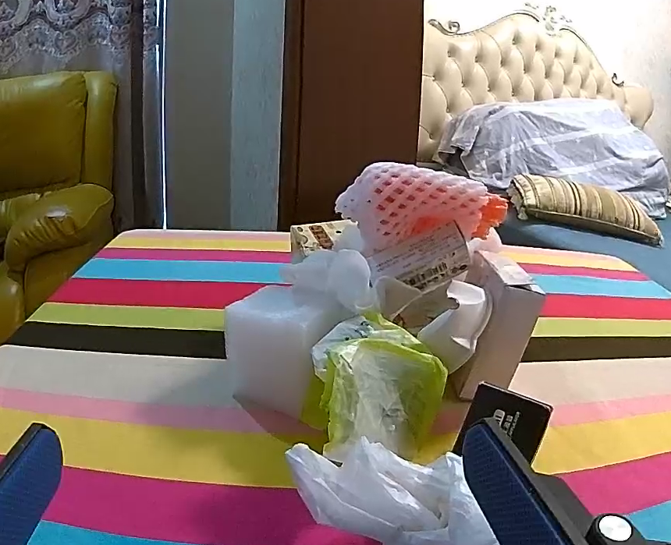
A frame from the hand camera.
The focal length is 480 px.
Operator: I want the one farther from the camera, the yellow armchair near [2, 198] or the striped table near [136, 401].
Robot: the yellow armchair
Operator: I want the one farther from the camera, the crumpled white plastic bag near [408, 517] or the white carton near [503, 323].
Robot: the white carton
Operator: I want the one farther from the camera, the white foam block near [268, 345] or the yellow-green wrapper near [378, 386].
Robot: the white foam block
